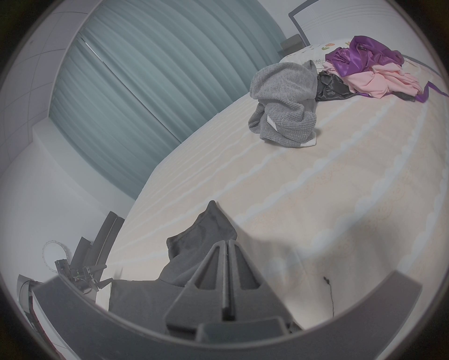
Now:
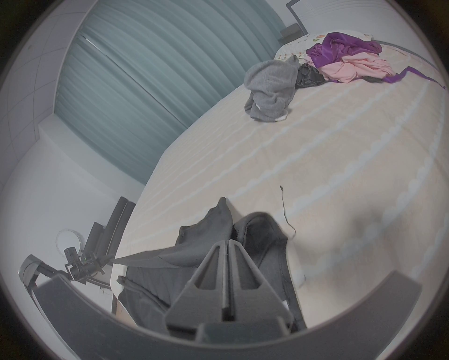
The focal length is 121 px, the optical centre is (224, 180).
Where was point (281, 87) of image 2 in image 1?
[303, 97]
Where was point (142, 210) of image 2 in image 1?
[124, 239]
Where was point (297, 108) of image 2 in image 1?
[328, 130]
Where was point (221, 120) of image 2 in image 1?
[218, 138]
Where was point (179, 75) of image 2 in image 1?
[175, 86]
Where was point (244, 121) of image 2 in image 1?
[249, 142]
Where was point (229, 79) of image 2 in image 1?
[227, 93]
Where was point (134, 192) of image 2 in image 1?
[124, 207]
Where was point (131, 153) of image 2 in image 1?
[123, 166]
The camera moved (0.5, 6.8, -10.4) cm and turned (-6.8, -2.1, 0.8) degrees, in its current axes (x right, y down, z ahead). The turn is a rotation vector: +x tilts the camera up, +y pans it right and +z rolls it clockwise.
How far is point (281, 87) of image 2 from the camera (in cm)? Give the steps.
In image 1: (303, 97)
Lens distortion: too large to triangulate
Estimated depth: about 25.9 cm
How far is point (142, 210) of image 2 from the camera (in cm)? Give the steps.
In image 1: (124, 239)
Lens distortion: too large to triangulate
Estimated depth: about 61.7 cm
